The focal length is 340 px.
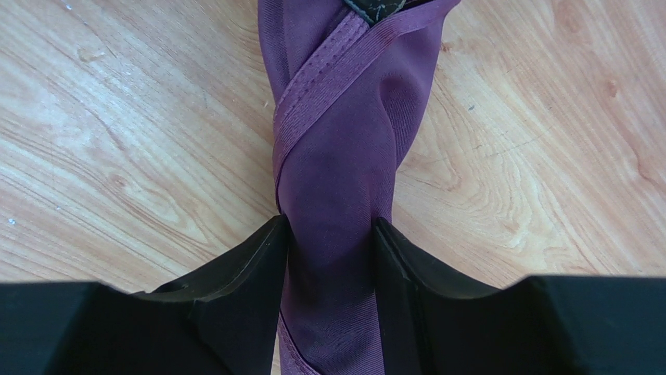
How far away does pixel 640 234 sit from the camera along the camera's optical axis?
214 mm

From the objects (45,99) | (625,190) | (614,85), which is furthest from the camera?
(625,190)

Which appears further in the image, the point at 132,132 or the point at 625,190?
the point at 625,190

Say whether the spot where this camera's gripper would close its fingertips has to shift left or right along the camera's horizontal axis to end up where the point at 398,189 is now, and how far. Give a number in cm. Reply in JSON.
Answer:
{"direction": "right", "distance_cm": 3.5}

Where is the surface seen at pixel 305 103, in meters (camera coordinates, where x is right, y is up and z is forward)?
(-0.008, 0.030, 0.121)

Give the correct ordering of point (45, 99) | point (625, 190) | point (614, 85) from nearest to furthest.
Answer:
point (45, 99) < point (614, 85) < point (625, 190)

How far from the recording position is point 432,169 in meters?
0.17

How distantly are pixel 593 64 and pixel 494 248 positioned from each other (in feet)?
0.36

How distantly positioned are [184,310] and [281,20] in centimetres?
11.0

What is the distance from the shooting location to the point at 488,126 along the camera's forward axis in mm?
167

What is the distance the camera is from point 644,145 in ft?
0.64

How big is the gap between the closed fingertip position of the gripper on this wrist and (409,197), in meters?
0.05

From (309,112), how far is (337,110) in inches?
0.40

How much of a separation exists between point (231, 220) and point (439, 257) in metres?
0.11

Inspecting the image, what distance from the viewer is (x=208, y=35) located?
128 mm

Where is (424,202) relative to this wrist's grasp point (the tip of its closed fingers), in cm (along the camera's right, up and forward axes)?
(4.9, 0.9, 2.0)

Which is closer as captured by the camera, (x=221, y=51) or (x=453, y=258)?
(x=221, y=51)

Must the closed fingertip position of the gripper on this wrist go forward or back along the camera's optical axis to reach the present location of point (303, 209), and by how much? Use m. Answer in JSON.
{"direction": "back", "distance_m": 0.021}

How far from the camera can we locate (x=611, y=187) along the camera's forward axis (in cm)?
19.7

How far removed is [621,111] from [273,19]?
19.4cm

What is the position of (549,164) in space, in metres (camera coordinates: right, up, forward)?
(0.121, 0.012, 0.182)

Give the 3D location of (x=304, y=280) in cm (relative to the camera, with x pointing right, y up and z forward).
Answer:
(-1.0, -3.8, 13.5)

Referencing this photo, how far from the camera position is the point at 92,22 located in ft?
0.39

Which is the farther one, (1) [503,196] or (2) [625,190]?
(2) [625,190]

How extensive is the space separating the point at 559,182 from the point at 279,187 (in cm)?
15.9

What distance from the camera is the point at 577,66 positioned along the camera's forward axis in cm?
17.1

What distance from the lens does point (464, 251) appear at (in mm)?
184
